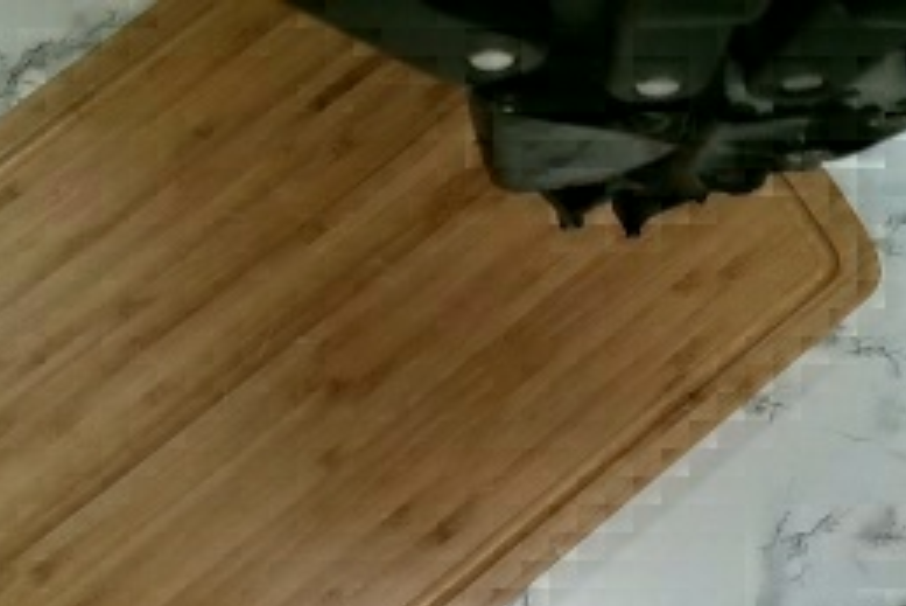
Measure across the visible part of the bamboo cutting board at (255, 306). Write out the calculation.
Actual size ≈ 29.6 cm
Edges: (62, 74), (503, 604)
Apparent size = √((503 - 62)² + (604 - 74)²) = 689 px
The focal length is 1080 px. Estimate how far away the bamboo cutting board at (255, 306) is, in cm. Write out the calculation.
Distance from the camera = focal length · actual size / apparent size = 1080 · 29.6 / 689 = 46.4 cm
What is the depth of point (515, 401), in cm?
43.5
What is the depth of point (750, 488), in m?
0.441
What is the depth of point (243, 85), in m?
0.467
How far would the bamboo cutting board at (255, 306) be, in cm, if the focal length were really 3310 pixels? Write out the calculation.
Distance from the camera = focal length · actual size / apparent size = 3310 · 29.6 / 689 = 142.2 cm
